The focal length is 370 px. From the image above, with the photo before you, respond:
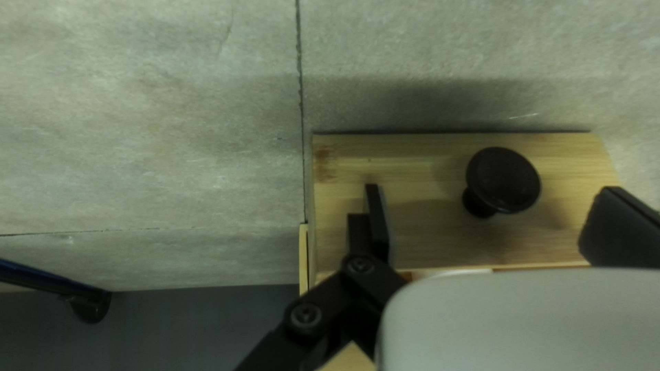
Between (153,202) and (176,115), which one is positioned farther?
(153,202)

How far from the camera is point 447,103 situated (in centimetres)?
17.1

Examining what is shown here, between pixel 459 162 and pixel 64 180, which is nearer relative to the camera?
pixel 459 162

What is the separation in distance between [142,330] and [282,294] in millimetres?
225

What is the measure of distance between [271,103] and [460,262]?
4.27 inches

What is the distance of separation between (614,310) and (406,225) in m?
0.098

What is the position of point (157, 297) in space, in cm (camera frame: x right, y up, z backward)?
(-28.0, -18.1, -59.6)

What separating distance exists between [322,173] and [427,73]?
6.5cm

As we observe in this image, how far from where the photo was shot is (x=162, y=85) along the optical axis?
5.86 inches

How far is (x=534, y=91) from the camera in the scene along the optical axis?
0.543ft

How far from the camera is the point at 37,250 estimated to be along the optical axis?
1.151 ft

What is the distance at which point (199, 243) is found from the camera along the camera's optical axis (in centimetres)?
35.9

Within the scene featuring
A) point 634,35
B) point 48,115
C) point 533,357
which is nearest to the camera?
point 533,357

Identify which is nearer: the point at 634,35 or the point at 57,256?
the point at 634,35

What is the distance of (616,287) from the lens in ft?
0.254

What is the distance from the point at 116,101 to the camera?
0.156 m

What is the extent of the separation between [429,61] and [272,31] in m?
0.062

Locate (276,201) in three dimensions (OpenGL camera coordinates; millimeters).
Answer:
(-39, -12, -269)

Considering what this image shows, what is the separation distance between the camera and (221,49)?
0.133m

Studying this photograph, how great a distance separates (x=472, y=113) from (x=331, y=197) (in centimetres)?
8.0

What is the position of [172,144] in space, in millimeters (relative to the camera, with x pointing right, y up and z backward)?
(-82, 21, -191)

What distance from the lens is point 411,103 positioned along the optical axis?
170 millimetres

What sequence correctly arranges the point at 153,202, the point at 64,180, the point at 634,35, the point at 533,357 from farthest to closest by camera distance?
1. the point at 153,202
2. the point at 64,180
3. the point at 634,35
4. the point at 533,357
